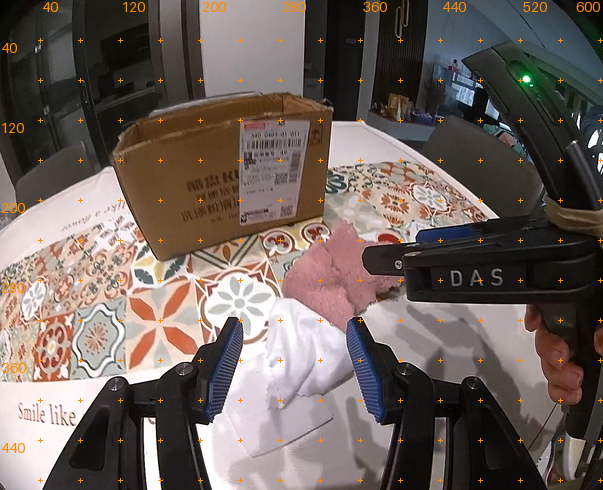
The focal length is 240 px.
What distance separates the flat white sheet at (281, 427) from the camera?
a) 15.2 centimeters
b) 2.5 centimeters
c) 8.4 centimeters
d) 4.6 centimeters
a
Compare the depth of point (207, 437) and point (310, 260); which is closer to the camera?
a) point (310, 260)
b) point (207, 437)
b
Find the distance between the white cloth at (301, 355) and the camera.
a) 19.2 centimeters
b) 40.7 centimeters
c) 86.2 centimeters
a
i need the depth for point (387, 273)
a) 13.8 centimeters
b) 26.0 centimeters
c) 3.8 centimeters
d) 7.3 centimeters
a
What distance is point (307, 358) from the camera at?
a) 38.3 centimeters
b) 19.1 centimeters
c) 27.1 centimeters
b
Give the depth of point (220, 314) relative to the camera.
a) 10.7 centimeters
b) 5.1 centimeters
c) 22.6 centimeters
c
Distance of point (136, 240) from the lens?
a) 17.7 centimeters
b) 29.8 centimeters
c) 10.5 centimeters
b
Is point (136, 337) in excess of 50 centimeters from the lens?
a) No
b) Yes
a
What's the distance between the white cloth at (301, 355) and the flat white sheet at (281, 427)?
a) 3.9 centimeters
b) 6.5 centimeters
b
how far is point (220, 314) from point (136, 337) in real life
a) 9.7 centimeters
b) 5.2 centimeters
a
